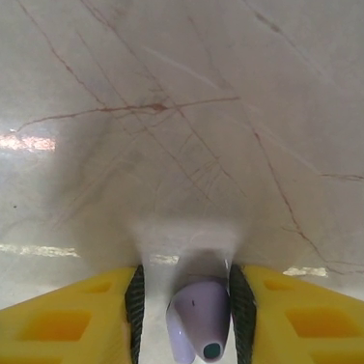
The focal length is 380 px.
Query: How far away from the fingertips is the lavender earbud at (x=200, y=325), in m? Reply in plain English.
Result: The lavender earbud at (x=200, y=325) sits 0.010 m from the gripper's fingertips.
